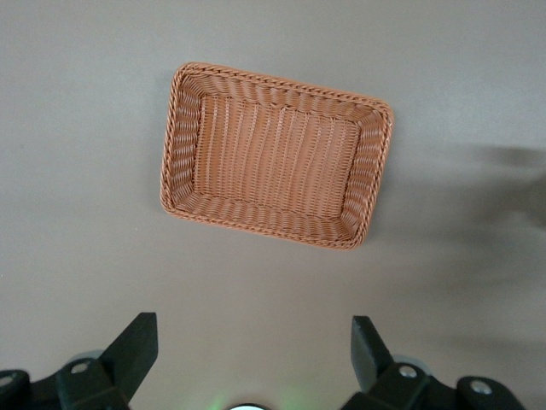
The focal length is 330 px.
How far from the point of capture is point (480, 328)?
64.0 cm

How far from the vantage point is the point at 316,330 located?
0.652 meters

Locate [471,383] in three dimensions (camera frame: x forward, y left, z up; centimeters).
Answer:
(10.0, -6.0, -5.3)

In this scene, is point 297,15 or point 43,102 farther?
point 43,102

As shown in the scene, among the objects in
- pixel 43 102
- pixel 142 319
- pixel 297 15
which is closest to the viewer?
pixel 142 319

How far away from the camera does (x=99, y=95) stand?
566 mm

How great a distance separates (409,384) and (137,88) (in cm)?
59.7

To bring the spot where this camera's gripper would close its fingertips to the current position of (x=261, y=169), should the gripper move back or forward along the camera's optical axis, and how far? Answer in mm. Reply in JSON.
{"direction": "forward", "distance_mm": 418}

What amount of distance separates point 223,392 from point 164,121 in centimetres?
55.7

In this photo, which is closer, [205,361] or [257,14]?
[257,14]

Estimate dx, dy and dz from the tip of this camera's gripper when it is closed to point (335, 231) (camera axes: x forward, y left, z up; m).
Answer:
(0.407, -0.114, 0.022)

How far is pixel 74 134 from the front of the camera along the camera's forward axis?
0.582 meters

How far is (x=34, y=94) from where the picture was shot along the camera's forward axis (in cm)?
56.8

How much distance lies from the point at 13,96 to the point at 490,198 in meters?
0.859

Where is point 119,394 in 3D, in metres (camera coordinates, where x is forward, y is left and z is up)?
(0.090, 0.043, -0.051)

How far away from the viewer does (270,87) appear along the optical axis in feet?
1.658

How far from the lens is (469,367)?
659 mm

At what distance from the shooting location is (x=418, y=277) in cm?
62.2

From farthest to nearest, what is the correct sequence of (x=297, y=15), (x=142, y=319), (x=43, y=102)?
(x=43, y=102) → (x=297, y=15) → (x=142, y=319)

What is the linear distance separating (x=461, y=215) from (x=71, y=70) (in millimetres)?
729

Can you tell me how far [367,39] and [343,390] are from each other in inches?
26.29

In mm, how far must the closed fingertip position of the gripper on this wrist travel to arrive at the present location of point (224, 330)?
534

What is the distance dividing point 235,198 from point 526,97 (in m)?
0.520

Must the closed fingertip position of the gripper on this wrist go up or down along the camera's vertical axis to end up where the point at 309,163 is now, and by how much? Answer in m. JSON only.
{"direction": "up", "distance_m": 0.141}

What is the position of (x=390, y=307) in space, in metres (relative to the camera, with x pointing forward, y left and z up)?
(0.636, -0.221, -0.190)

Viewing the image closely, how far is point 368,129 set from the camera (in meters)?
0.541

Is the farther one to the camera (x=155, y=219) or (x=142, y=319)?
(x=155, y=219)
